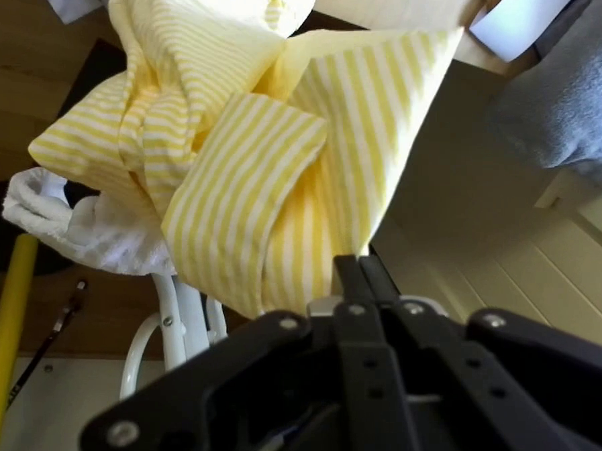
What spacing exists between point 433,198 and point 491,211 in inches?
7.66

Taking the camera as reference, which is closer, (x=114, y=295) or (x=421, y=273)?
(x=421, y=273)

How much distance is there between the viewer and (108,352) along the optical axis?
1.936 m

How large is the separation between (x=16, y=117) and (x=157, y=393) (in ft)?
4.617

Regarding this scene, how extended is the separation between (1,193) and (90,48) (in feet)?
1.622

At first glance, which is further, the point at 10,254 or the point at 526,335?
the point at 10,254

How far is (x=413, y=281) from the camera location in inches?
49.29

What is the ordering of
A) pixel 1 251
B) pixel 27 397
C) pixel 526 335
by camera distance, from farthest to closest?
1. pixel 27 397
2. pixel 1 251
3. pixel 526 335

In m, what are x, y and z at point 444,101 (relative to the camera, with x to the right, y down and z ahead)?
(0.362, -0.315, 1.272)

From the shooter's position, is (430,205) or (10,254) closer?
(430,205)

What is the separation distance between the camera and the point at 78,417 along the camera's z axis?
1.684 meters

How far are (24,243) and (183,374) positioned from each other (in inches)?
57.64

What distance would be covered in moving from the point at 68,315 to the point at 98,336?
13.41 inches

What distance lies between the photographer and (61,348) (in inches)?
72.55

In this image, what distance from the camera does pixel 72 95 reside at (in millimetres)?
1257

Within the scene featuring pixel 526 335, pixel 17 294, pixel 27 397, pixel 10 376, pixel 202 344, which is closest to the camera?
pixel 526 335

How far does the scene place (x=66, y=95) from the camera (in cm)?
126.0

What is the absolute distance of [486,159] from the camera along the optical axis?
1.125 metres

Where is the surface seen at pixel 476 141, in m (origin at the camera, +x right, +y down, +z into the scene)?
(0.402, -0.195, 1.161)

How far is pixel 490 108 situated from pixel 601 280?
0.361 metres

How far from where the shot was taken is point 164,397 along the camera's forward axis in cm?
9.2

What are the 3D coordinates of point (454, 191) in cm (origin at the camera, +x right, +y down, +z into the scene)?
(36.5, -8.2, 120.5)

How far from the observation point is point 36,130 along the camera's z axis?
1.293m
